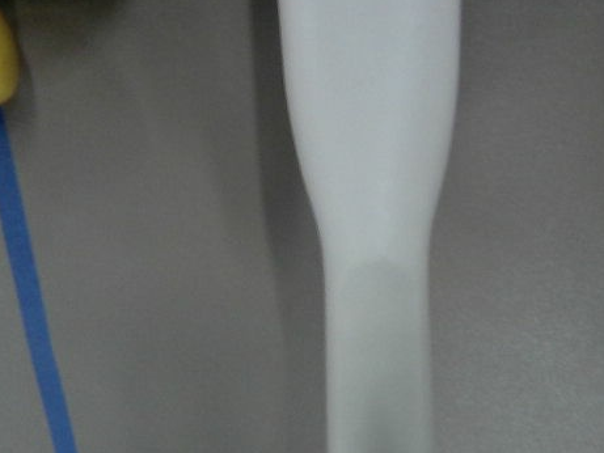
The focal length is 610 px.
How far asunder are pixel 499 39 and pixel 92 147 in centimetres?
14.0

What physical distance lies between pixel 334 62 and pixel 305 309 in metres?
0.129

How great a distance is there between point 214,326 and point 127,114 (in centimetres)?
8.5

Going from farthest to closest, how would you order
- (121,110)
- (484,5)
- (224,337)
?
1. (224,337)
2. (121,110)
3. (484,5)

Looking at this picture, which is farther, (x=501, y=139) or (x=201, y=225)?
(x=201, y=225)

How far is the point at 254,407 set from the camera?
0.245m

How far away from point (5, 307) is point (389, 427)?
18.0 cm

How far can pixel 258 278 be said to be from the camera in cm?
22.3

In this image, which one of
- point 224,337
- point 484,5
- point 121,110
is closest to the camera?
point 484,5

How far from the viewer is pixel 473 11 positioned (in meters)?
0.181

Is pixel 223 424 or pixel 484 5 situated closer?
pixel 484 5

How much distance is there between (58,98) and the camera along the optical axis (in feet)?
0.678

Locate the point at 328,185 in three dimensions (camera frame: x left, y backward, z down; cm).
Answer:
(-0.5, -11.9, -0.8)

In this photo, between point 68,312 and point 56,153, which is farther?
point 68,312

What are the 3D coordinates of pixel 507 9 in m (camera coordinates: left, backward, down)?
(-0.062, -0.180, -0.066)

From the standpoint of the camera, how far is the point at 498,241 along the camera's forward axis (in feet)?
0.681

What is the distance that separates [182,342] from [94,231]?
0.177 feet

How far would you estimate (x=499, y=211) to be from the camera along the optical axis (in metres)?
0.203

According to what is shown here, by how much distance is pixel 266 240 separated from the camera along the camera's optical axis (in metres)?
0.217

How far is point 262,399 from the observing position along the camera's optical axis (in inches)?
9.58

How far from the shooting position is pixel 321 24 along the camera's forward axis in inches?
4.47

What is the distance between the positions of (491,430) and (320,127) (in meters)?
0.170

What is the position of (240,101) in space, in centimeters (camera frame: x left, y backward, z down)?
(2.0, -20.0, -4.1)
